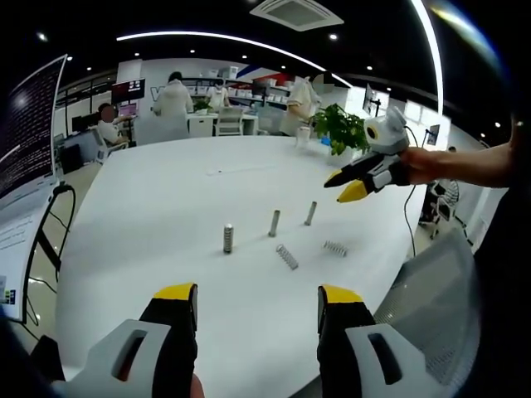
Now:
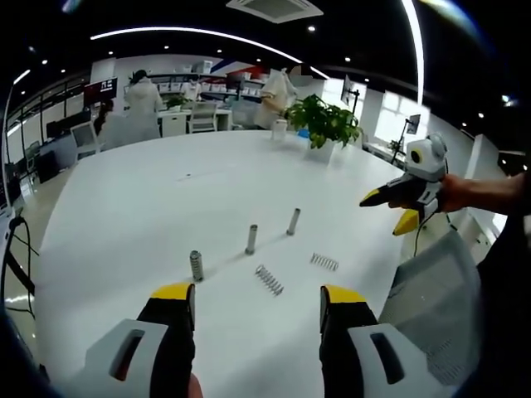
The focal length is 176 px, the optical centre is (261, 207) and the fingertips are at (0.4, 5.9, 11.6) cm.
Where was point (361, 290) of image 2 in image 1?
[363, 283]
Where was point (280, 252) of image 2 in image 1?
[298, 237]
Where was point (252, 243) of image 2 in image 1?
[274, 227]
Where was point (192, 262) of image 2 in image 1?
[226, 234]
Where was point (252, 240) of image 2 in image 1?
[275, 225]
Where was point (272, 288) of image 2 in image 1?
[289, 264]
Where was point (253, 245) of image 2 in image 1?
[275, 230]
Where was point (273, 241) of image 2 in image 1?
[292, 229]
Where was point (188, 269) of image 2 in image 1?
[220, 242]
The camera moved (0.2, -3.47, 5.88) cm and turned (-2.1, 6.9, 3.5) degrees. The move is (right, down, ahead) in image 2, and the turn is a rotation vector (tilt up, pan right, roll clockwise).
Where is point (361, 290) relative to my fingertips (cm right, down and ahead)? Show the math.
Same point in image 1: (363, 283)
Lens distortion: too large to triangulate
Depth ≈ 24.7 cm
Right of the camera ≈ 17.6 cm
Down from the camera ≈ 14.7 cm
From the fingertips = (right, down, depth) - fingertips = (17.6, 14.7, 24.7) - (0.4, 5.9, 11.6) = (17.2, 8.8, 13.1) cm
Between the fingers? no
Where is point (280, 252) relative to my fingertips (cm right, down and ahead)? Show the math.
Same point in image 1: (298, 237)
Lens distortion: small
Without the rotation = (298, 237) rotated by (2.1, -6.9, -3.5) degrees = (278, 228)
Shift in y = 228 - 252 = -24 px
Pixels from centre = 228 - 207 = 21 px
Depth = (focal length × move down - pixels from centre × move ahead) / shift = (176 × (-3.47) - 21 × 5.88) / (-24) = (-610.72 - 123.48) / (-24) = -734.2 / (-24) = 30.6 cm
Right of the camera ≈ 3.4 cm
Down from the camera ≈ 8.1 cm
From the fingertips = (right, down, depth) - fingertips = (3.4, 8.1, 30.6) - (0.4, 5.9, 11.6) = (3.0, 2.2, 19.0) cm
Between the fingers? no
